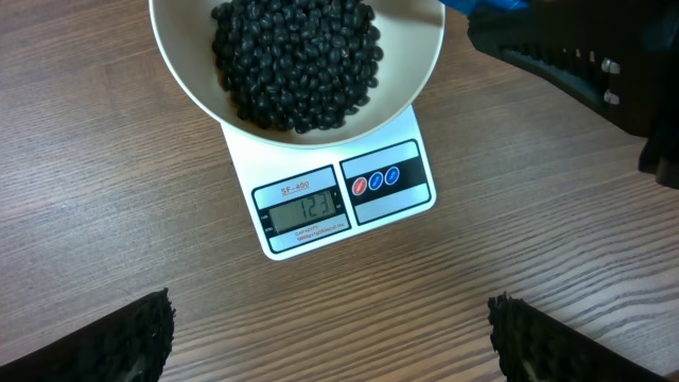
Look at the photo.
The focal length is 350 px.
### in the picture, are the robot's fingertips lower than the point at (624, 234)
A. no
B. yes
B.

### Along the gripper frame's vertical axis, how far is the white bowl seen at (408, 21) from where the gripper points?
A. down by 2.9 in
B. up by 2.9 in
B.

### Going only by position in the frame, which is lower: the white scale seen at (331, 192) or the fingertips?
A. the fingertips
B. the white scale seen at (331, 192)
A.

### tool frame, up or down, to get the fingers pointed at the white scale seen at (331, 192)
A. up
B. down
B.

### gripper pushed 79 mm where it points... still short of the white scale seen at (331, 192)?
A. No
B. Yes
B.

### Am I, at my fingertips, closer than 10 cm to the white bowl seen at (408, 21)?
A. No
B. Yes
A.

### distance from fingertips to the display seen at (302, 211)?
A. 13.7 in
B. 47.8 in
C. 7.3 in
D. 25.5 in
C.

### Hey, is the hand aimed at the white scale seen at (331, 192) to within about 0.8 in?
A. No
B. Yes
A.

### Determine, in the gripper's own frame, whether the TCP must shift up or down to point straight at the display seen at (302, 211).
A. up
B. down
B.

